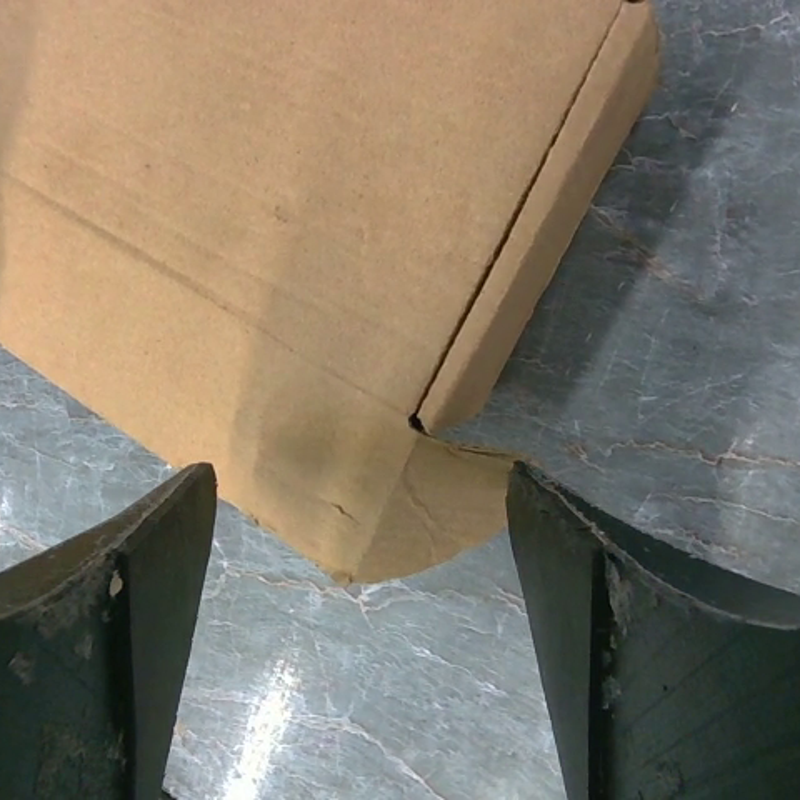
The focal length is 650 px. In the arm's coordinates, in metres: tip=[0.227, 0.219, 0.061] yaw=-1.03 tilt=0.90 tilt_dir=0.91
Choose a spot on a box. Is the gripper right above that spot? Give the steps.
Box: pixel (272, 217)
Going straight down, the gripper lands at: (358, 480)
Offset right in the image ≈ -0.018 m
Offset up in the image ≈ 0.060 m
Image right, in the arm's axes = (cos(yaw), sin(yaw)) = (cos(-1.03), sin(-1.03)) = (0.515, -0.857)
Image up, in the arm's axes = (-sin(yaw), cos(yaw)) = (0.857, 0.515)
Move = offset right × image right + offset up × image up = -0.018 × (0.515, -0.857) + 0.060 × (0.857, 0.515) = (0.042, 0.046) m
New position = tip + move = (0.227, 0.219) + (0.042, 0.046) = (0.269, 0.265) m
Distance to move = √(0.042² + 0.046²) = 0.062 m
Lined up (within 0.02 m)? 0.062 ≥ 0.02, so no
